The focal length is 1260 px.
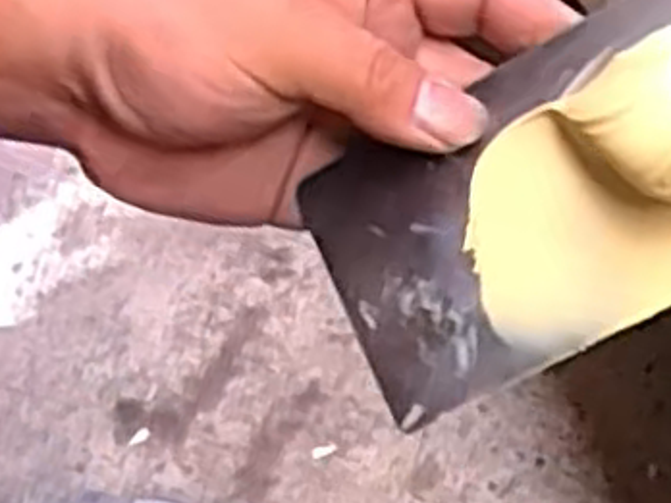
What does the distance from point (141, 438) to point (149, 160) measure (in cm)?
53.3

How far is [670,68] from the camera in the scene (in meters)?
0.296

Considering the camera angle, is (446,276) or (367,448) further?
(367,448)

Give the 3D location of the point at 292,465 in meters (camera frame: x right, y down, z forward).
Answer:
(-0.027, 0.137, 0.817)

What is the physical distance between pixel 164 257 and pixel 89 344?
8.5 centimetres

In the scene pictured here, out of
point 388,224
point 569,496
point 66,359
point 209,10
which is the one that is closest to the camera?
point 209,10

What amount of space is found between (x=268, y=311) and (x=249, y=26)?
0.599m

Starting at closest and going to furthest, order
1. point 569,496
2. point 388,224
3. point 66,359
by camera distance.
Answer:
point 388,224 < point 569,496 < point 66,359

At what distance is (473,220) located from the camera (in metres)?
0.322

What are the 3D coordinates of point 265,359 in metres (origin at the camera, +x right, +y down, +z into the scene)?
(-0.048, 0.074, 0.869)

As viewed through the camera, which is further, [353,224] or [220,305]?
[220,305]

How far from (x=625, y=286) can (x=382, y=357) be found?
67mm

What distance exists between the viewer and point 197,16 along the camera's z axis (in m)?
0.301

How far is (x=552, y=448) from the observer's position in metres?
0.805

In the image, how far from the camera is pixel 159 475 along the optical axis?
82.3 centimetres

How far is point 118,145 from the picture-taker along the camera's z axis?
0.333 m

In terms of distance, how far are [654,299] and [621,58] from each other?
0.195 ft

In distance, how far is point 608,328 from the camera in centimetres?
30.6

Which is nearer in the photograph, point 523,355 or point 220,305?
point 523,355

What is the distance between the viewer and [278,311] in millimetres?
893

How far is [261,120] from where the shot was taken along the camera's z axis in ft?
1.020

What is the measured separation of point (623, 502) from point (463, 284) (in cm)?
49.8

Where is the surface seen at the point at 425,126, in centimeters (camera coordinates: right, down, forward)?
(2.2, -3.1, 31.5)
